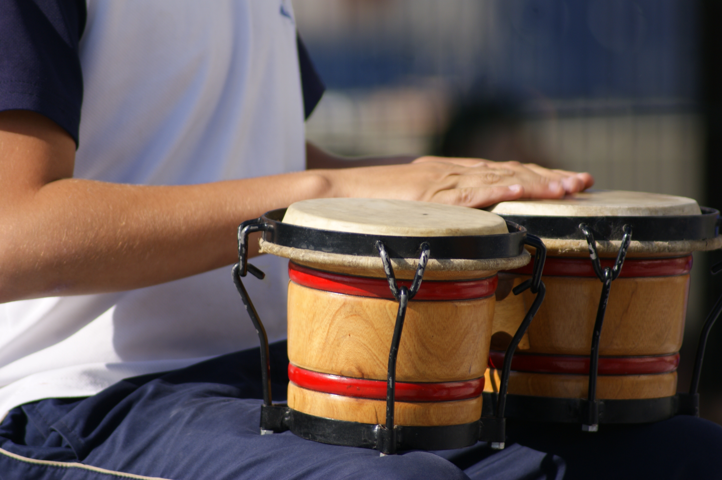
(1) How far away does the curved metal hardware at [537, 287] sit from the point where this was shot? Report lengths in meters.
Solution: 0.774
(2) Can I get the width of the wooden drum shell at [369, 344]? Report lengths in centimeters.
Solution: 14.1
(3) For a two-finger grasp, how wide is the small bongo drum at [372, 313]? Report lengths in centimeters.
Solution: 19.9
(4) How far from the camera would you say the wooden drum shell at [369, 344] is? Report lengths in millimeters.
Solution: 739
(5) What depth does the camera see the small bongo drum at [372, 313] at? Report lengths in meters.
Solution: 0.734
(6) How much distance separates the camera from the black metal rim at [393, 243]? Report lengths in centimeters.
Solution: 71.6
